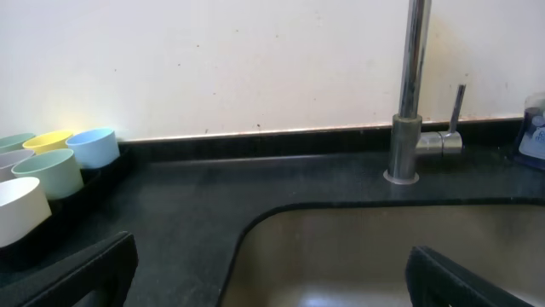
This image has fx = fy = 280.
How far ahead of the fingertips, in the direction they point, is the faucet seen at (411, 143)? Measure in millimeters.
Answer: 232 mm
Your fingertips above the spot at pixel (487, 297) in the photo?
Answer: yes
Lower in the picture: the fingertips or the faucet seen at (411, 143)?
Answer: the fingertips
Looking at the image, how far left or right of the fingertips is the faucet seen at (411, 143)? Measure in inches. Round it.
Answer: right 6 in
